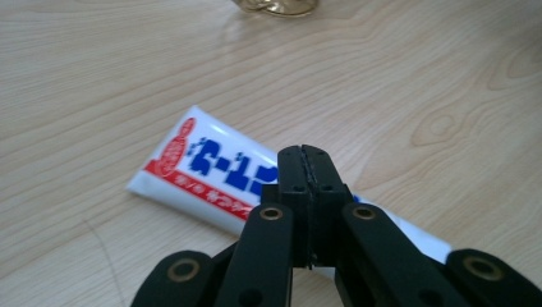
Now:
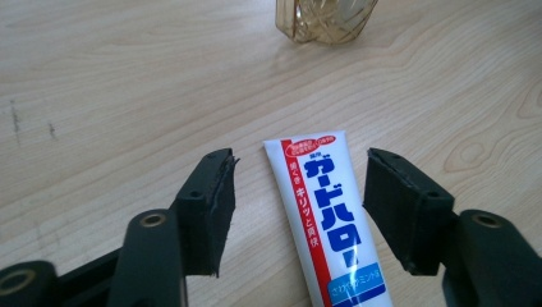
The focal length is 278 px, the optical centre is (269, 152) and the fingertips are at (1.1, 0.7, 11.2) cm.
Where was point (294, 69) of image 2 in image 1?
[244, 40]
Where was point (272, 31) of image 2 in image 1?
[222, 1]
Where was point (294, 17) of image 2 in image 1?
out of view
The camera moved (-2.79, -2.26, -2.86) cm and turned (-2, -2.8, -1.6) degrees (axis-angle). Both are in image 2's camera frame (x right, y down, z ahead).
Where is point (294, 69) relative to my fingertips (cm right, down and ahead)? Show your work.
Same point in image 1: (244, 40)
Lens distortion: small
Corrected for the turn = (244, 40) rotated by (2, 2.8, 1.6) degrees = (261, 28)
Parallax in y = 28 − 69 = -41 px
Pixels from centre = 28 − 152 = -124 px
Depth = (focal length × move down − pixels from centre × move ahead) / parallax = (278 × (-2.26) − (-124) × (-2.86)) / (-41) = (-628.28 − 354.64) / (-41) = -982.92 / (-41) = 24.0 cm
Right of the camera = (x − centre x) × depth / focal length = (294 − 269) × 24.0 / 278 = 2.2 cm
Down from the camera = (y − centre y) × depth / focal length = (69 − 152) × 24.0 / 278 = -7.2 cm
Offset = (right, down, depth) − fingertips = (2.2, -7.2, 24.0) − (1.1, 0.7, 11.2) = (1.1, -7.9, 12.8) cm
Between the fingers? no
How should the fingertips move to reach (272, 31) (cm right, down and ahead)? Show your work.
Same point in image 1: (222, 1)
Lens distortion: small
Corrected for the turn = (222, 1) rotated by (2, 2.8, 1.6) degrees = (239, -12)
Parallax in y = -12 − 31 = -43 px
Pixels from centre = -12 − 152 = -164 px
Depth = (focal length × move down − pixels from centre × move ahead) / parallax = (278 × (-2.26) − (-164) × (-2.86)) / (-43) = (-628.28 − 469.04) / (-43) = -1097.32 / (-43) = 25.5 cm
Right of the camera ≈ 0.3 cm
Down from the camera ≈ -11.3 cm
Offset = (right, down, depth) − fingertips = (0.3, -11.3, 25.5) − (1.1, 0.7, 11.2) = (-0.8, -12.0, 14.3) cm
Between the fingers? no
